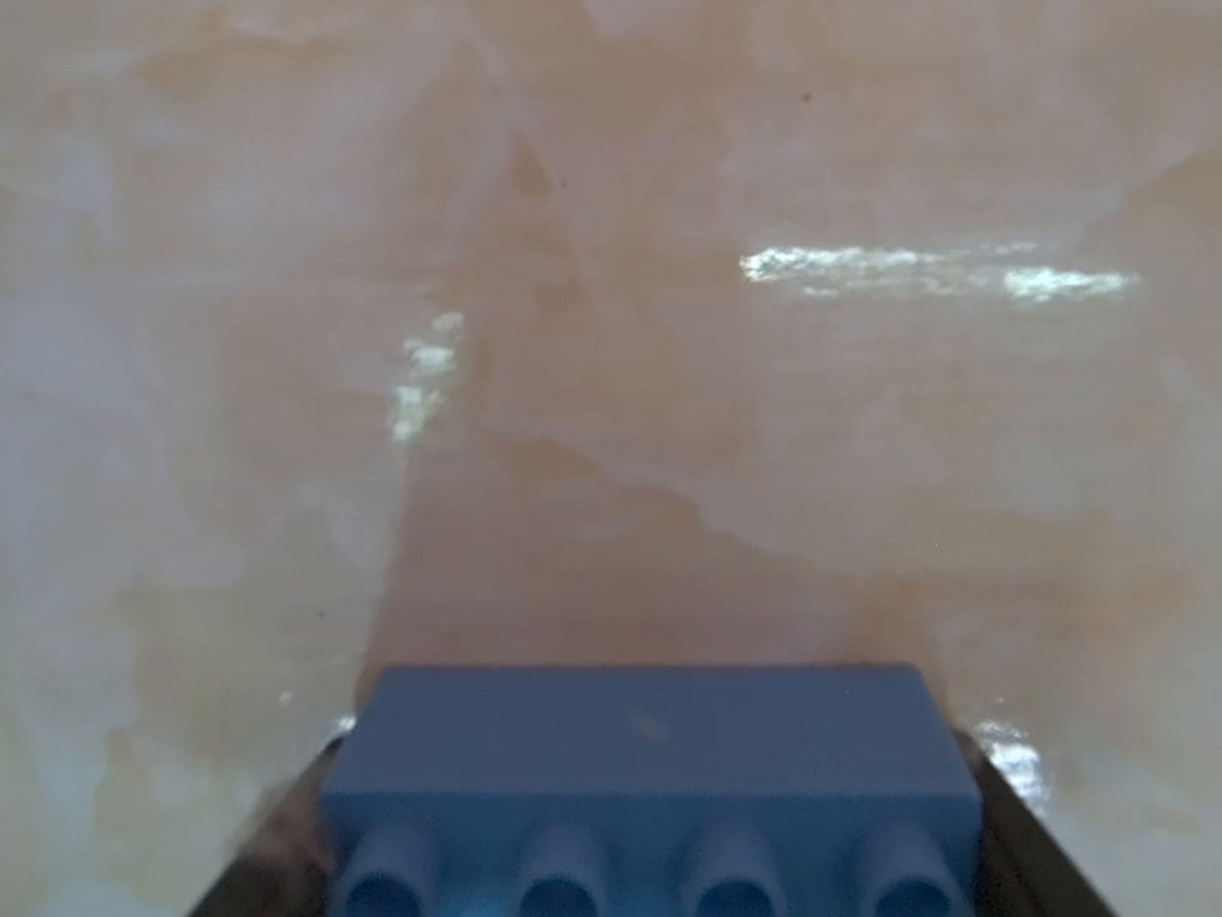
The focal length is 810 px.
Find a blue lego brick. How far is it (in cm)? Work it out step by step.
Pixel: (653, 865)
Edges: (338, 870), (974, 870)
Span in the image = 974 − 338 = 636 px
Real span ≈ 5.7 cm
Distance = focal length × real span / span in the image = 810 × 5.7 / 636 = 7.3 cm
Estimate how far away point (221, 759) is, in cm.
9.8
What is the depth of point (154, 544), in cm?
9.4
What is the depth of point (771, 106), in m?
0.085
